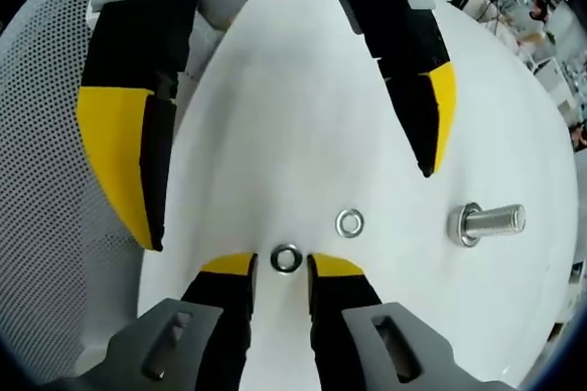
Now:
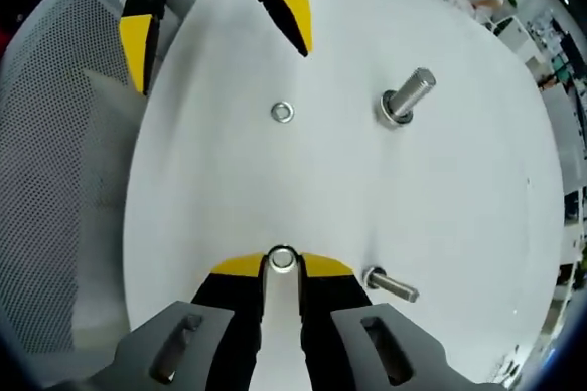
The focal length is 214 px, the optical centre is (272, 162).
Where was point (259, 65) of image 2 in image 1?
[325, 139]
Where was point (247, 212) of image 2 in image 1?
[284, 333]
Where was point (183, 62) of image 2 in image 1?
[216, 110]
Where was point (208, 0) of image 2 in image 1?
[256, 11]
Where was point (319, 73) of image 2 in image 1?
[399, 163]
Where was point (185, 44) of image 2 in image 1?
[221, 79]
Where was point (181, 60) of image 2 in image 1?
[214, 106]
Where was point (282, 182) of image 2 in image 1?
hidden
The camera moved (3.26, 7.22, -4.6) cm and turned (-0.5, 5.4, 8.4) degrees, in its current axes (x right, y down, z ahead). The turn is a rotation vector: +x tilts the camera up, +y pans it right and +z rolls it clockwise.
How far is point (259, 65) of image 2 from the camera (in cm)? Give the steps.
Same point in image 1: (325, 139)
Lens distortion: too large to triangulate
Depth ≈ 19.1 cm
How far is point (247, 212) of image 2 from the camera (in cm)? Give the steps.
Same point in image 1: (284, 333)
Lens distortion: too large to triangulate
Depth ≈ 15.4 cm
